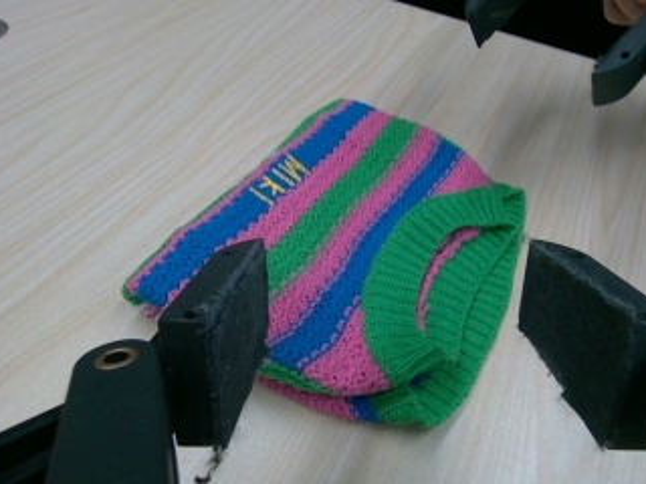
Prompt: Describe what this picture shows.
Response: A folded, striped knit garment in pink, blue and green lies on a light wood-grain table, with dark gripper jaws in the foreground.

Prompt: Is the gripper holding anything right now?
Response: No, its jaws are open and it doesn't appear to be holding anything.

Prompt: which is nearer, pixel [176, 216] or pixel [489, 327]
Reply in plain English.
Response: Pixel [489, 327], it seems.

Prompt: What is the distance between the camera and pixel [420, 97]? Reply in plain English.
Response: 30.2 cm, roughly.

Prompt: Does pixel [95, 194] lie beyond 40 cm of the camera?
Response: No.

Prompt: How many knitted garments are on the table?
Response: There is one knitted garment.

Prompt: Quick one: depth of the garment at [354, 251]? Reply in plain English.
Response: That's 19.2 cm.

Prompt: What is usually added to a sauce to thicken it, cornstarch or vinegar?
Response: Cornstarch

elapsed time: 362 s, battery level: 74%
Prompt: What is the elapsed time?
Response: 362 s

